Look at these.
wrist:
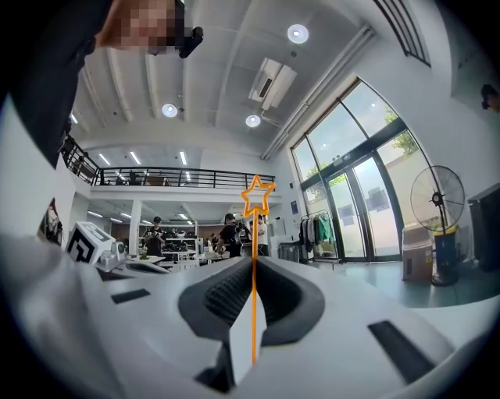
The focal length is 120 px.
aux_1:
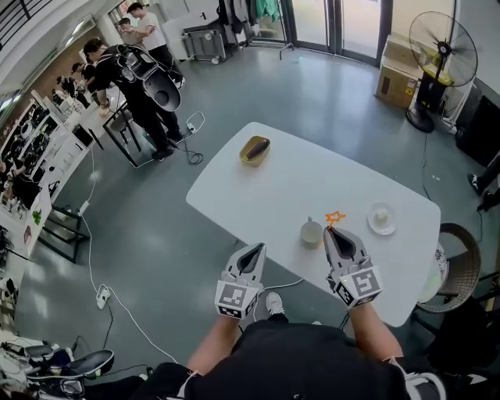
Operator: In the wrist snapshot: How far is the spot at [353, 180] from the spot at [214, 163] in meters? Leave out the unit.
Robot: 5.23
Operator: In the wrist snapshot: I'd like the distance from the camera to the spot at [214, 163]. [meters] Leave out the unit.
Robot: 5.09
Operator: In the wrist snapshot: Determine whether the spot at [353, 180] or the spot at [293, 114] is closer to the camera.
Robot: spot at [353, 180]
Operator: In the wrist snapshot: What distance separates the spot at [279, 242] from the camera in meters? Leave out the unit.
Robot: 4.66
